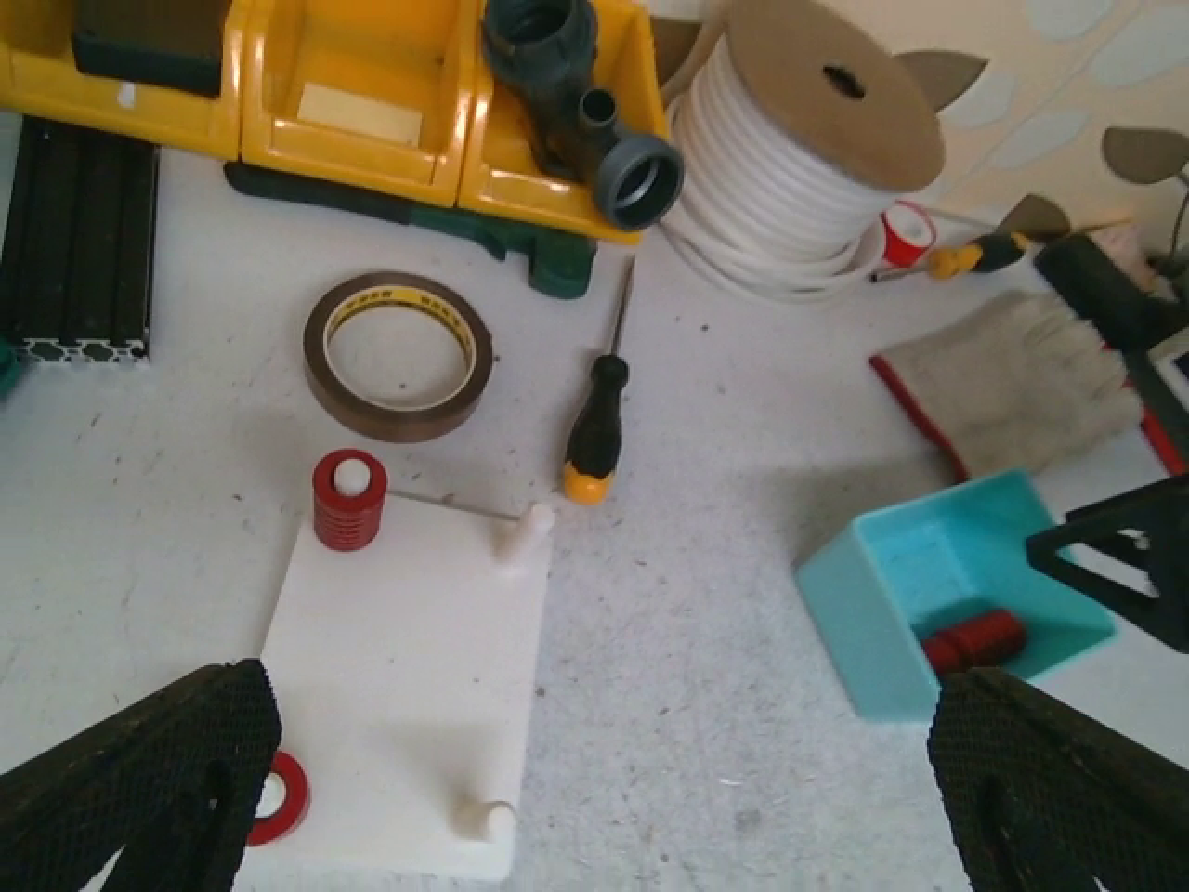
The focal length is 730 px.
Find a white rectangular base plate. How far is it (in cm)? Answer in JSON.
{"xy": [400, 688], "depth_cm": 31.8}
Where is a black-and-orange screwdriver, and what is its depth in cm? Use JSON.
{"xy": [597, 419], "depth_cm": 40.4}
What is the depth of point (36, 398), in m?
0.334
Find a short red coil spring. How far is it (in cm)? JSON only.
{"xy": [348, 498], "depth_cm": 29.7}
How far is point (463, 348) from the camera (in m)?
0.419
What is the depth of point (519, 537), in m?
0.329
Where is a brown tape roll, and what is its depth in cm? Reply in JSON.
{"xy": [400, 420], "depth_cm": 37.1}
